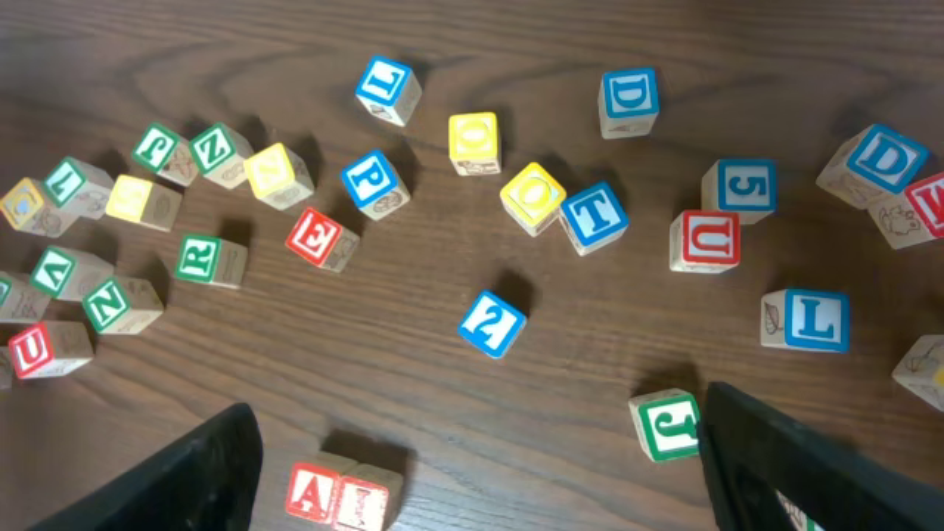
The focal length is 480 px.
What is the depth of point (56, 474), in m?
0.341
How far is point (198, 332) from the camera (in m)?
0.340
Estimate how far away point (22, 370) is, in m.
0.322
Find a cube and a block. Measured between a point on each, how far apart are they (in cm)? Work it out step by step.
Cube: at (664, 410), depth ≈ 25.1 cm
Block: at (870, 170), depth ≈ 25.2 cm
Gap across the image ≈ 16.9 cm
Depth gap = 25.2 − 25.1 = 0.1 cm
Total distance = √(gap across the image² + depth gap²) = √(16.9² + 0.1²) = 16.9 cm
